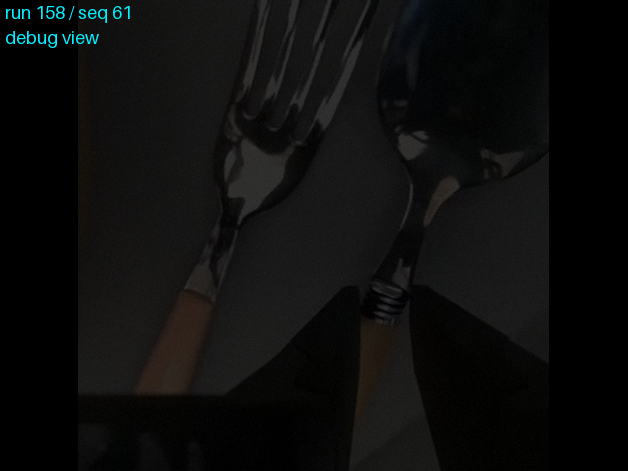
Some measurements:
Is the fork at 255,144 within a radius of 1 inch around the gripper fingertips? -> No.
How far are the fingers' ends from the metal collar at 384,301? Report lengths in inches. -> 0.2 inches.
